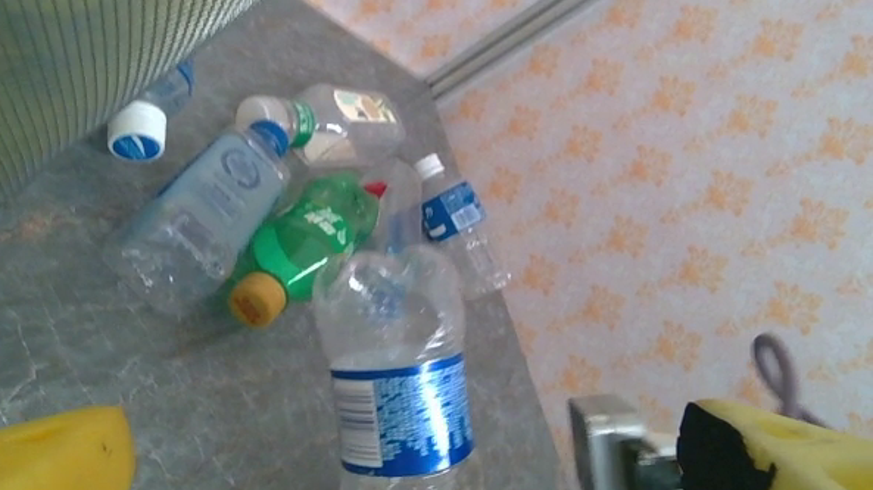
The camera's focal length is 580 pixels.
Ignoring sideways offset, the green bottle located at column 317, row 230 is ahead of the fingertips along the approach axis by 0.27 m.
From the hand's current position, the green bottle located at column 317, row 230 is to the left.
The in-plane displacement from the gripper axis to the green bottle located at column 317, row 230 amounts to 0.06 m left and 0.10 m down.
